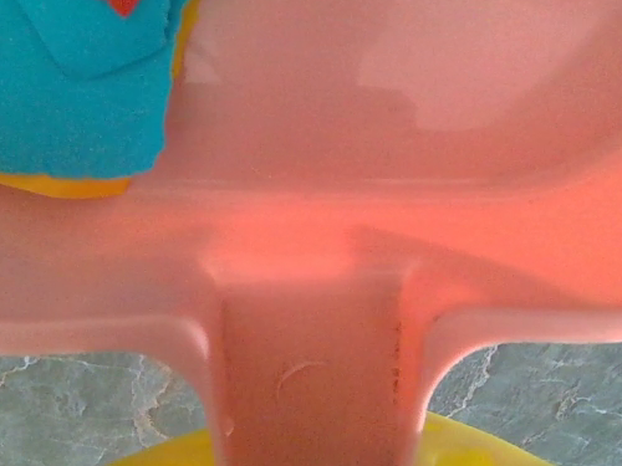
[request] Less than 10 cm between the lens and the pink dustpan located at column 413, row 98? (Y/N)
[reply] Y
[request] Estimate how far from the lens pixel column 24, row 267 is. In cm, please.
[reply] 6.2 cm
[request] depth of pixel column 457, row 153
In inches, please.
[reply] 3.1 in
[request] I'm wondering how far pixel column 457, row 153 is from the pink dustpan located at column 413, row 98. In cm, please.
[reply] 1.1 cm
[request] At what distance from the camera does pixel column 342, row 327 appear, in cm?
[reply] 6.2 cm
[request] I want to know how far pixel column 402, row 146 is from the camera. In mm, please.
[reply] 77 mm
